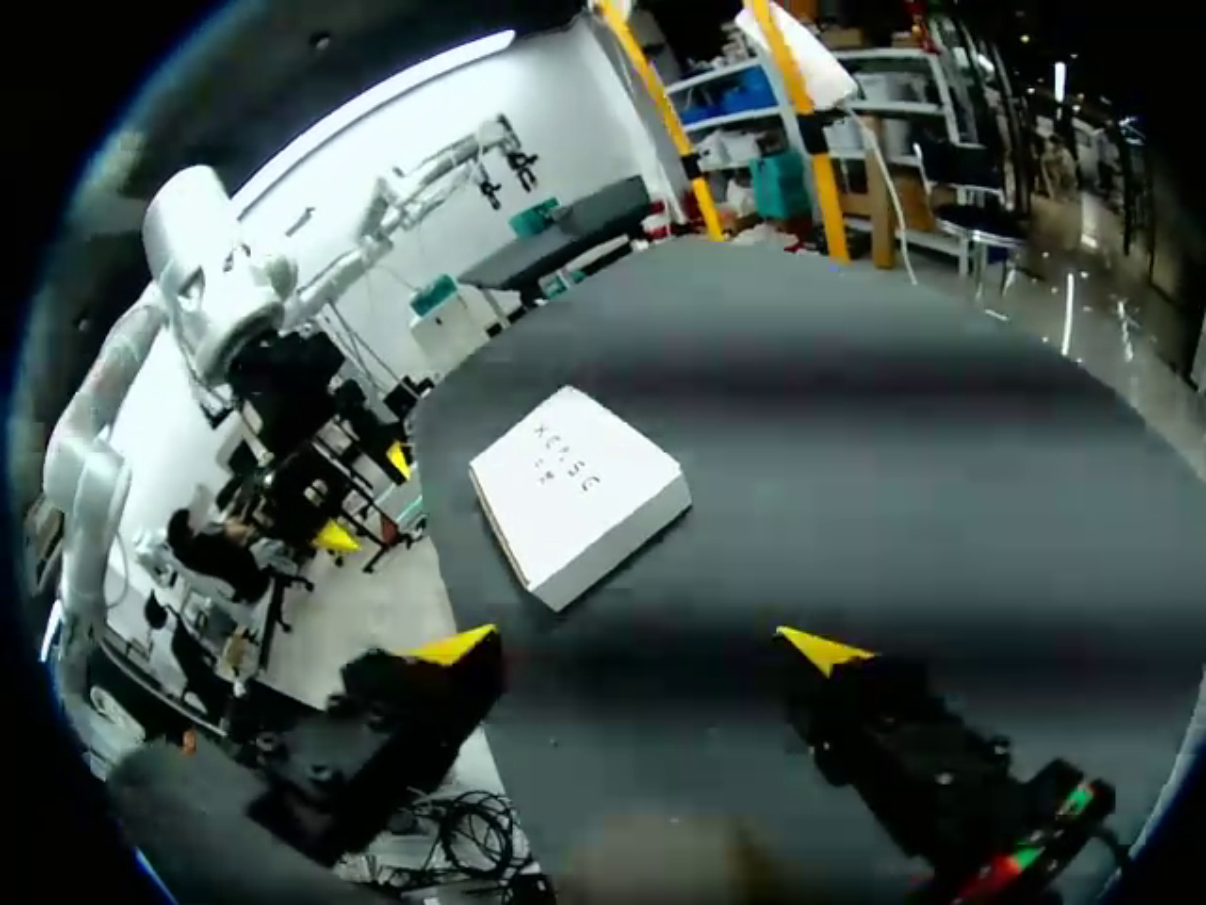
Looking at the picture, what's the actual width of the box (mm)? 152 mm
